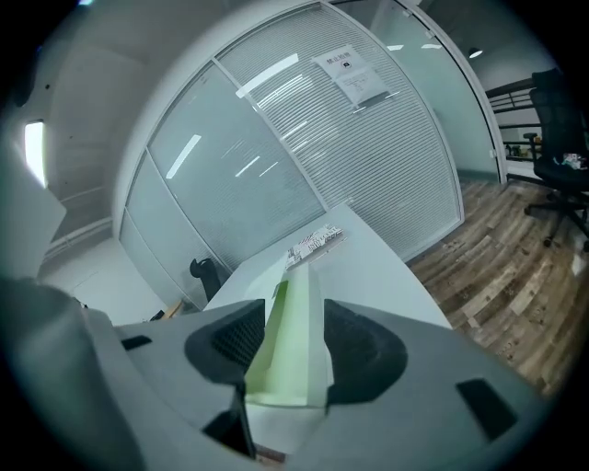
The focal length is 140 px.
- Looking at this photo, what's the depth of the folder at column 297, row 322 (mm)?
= 175
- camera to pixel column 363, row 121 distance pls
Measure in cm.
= 70.6
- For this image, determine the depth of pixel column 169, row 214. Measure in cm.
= 116.0
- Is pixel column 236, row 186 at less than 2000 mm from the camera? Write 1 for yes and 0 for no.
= 1
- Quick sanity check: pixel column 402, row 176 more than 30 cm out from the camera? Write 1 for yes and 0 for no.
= 1
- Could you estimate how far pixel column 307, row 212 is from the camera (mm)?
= 973
